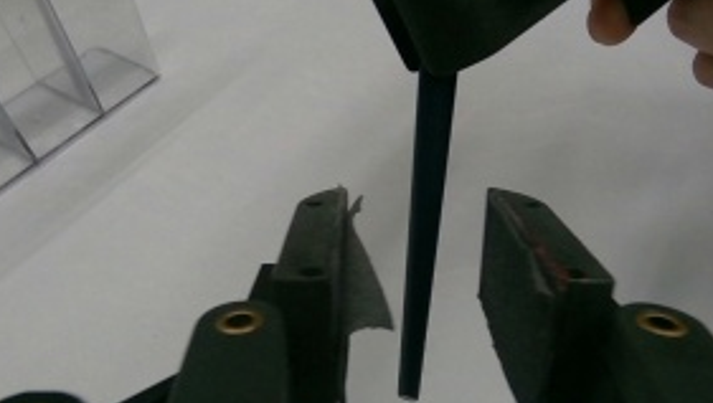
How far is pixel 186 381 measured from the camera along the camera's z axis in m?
0.06

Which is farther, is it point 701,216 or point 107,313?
point 701,216

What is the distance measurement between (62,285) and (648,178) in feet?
0.85

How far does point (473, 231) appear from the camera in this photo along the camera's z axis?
234mm

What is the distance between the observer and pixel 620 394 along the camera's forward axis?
0.07 metres

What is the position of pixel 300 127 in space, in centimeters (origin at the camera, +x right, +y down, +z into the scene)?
(-2.8, -3.7, 28.1)

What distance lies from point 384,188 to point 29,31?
0.17 metres

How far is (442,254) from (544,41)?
0.17 m

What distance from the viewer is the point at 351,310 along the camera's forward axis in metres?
0.09

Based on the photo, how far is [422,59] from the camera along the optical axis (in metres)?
0.10

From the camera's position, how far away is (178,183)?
258 mm

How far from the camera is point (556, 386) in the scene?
0.08 m

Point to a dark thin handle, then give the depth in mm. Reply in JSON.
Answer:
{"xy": [425, 224], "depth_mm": 103}

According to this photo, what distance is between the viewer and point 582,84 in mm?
298

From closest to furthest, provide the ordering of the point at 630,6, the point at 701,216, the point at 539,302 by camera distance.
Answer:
the point at 539,302, the point at 630,6, the point at 701,216

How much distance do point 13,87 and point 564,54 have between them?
11.10 inches

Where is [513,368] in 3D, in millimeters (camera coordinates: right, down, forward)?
(26, 27, 89)

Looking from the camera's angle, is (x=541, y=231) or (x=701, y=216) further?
(x=701, y=216)
